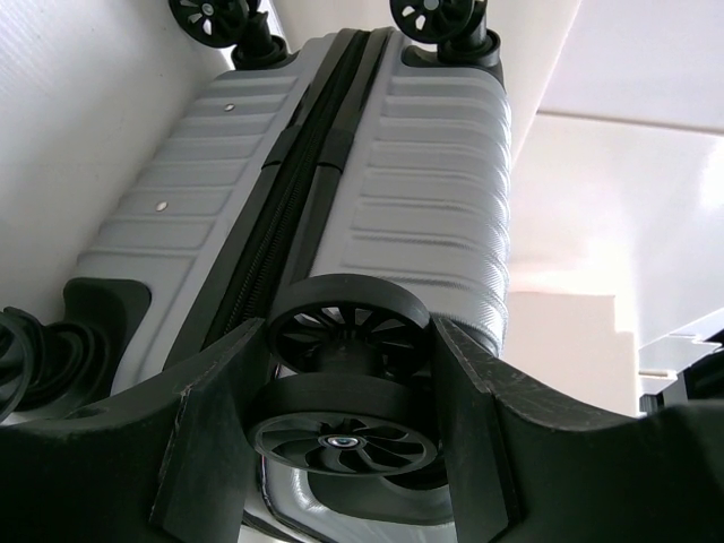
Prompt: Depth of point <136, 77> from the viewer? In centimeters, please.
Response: 27.5 cm.

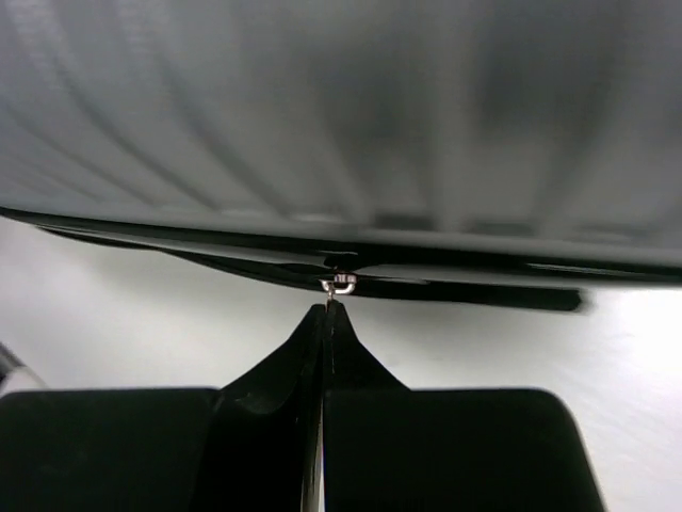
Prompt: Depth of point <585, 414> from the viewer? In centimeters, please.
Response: 21.2 cm.

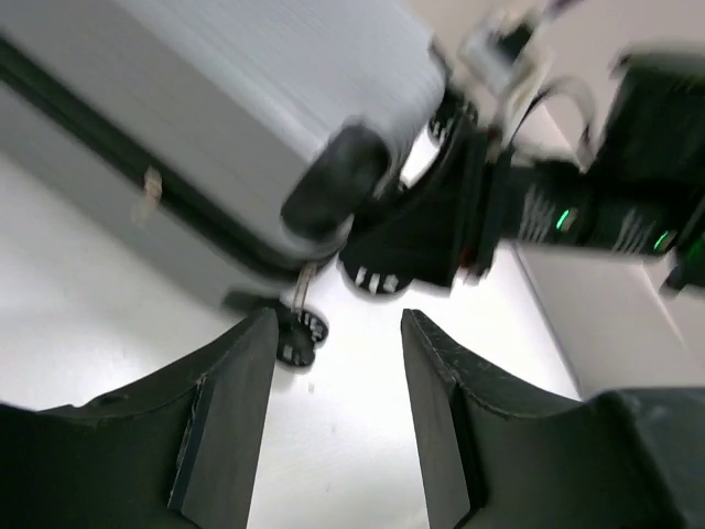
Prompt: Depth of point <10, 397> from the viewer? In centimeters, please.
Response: 31.0 cm.

